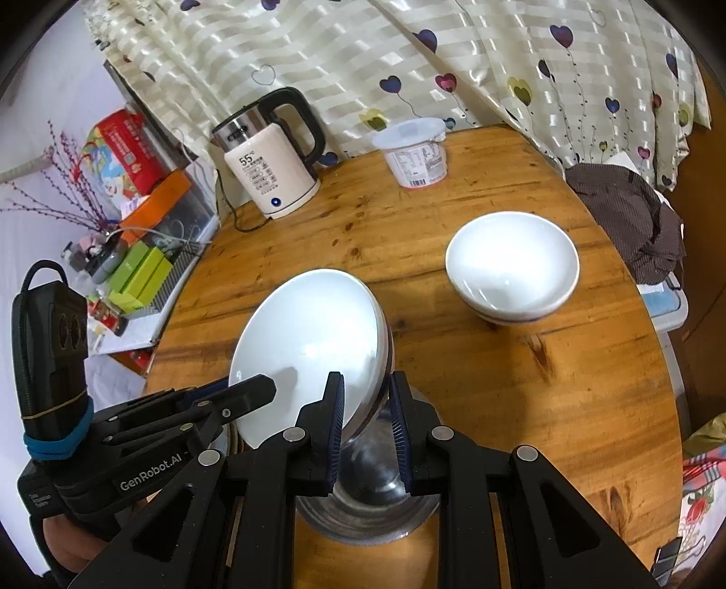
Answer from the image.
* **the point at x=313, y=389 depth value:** 17.1cm.
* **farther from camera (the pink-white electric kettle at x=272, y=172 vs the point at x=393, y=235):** The pink-white electric kettle at x=272, y=172.
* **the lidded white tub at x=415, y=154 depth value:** 34.8cm.
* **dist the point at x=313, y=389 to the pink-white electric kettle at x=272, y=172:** 44.5cm.
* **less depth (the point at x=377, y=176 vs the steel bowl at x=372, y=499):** The steel bowl at x=372, y=499.
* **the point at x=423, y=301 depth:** 27.9cm.
